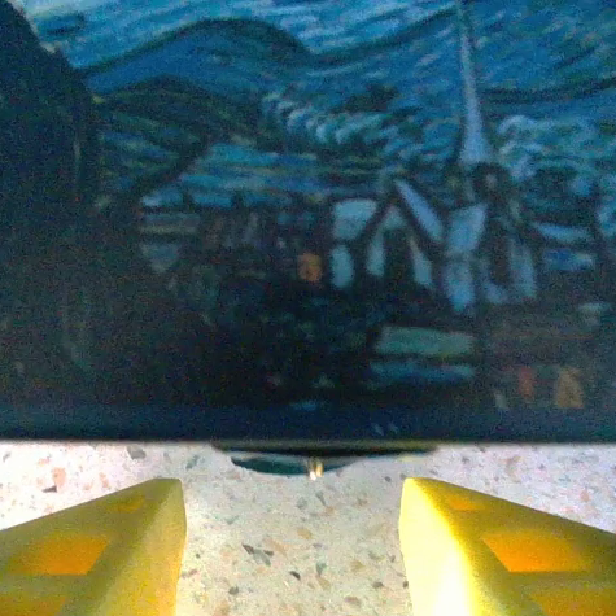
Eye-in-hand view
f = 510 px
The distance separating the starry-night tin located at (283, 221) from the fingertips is 0.065 m.
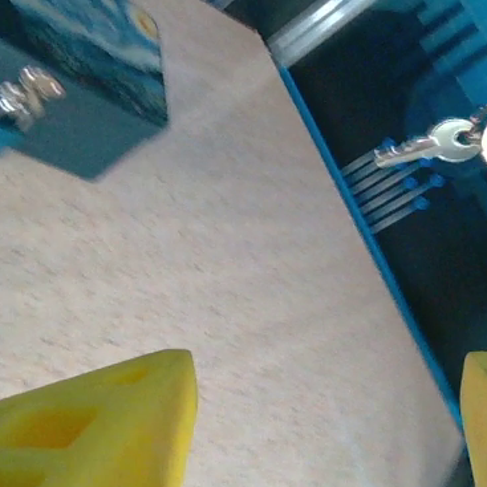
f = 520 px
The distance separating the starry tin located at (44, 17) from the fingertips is 0.303 m.
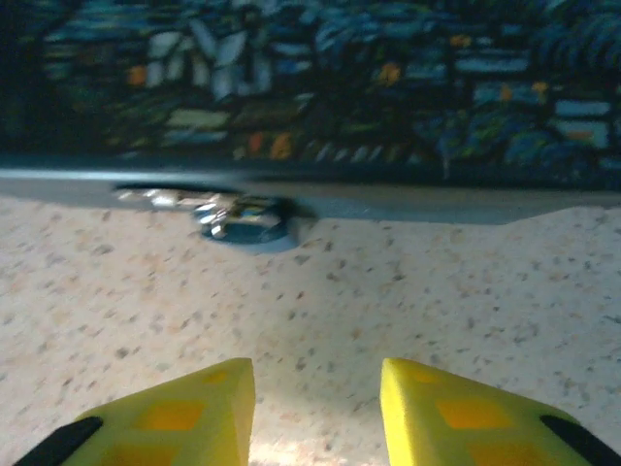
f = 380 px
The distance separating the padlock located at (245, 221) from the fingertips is 0.042 m.
